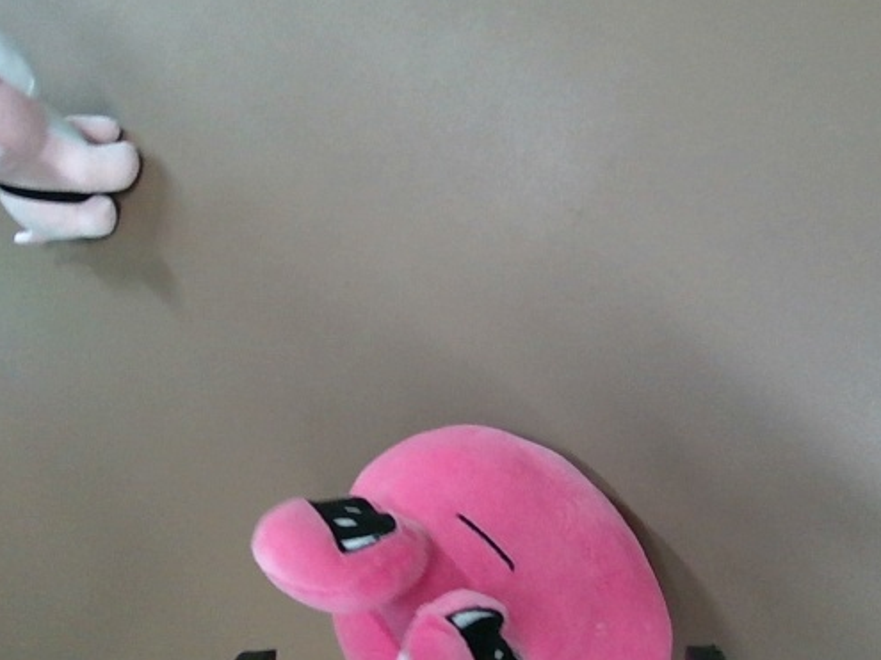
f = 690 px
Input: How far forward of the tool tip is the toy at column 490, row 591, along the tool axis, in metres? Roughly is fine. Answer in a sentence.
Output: Along the gripper's pointing direction, the toy at column 490, row 591 lies ahead of the fingertips by 0.11 m.
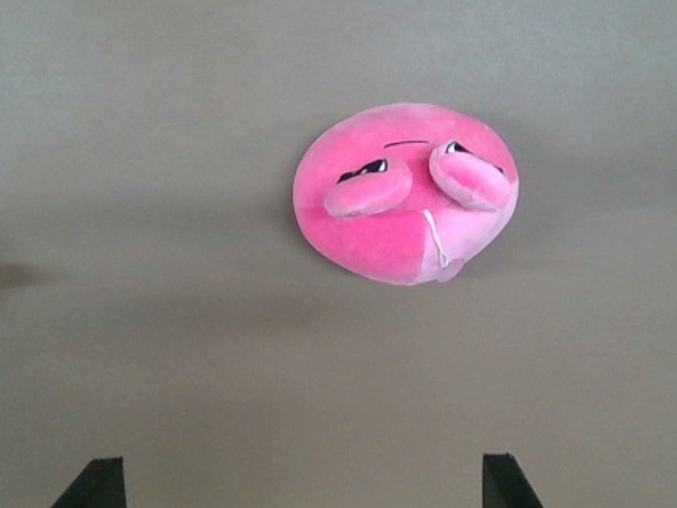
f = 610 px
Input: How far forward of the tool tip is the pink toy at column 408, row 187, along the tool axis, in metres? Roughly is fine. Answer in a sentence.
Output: Along the gripper's pointing direction, the pink toy at column 408, row 187 lies ahead of the fingertips by 0.25 m.
